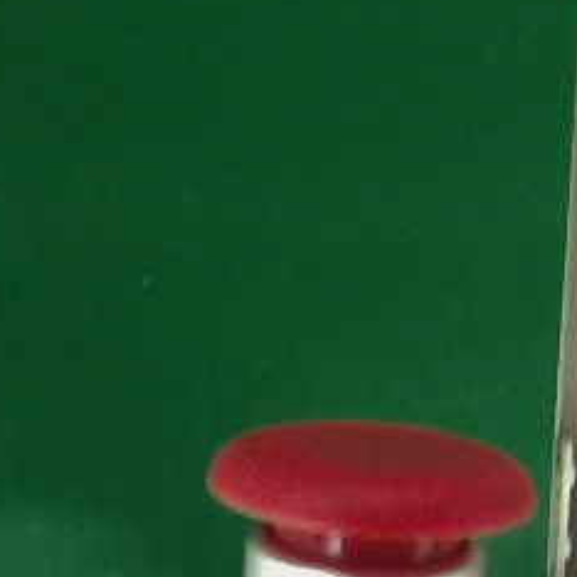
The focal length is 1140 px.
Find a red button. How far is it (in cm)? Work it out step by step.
Position in the image: (358, 496)
Edges: (218, 499), (533, 499)
Apparent size = 533 − 218 = 315 px
Real size ≈ 3.9 cm
Distance = focal length × real size ÷ apparent size = 1140 × 3.9 ÷ 315 = 14.1 cm
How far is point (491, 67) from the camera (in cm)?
20.8
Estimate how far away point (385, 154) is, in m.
0.21
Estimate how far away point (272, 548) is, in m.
0.14
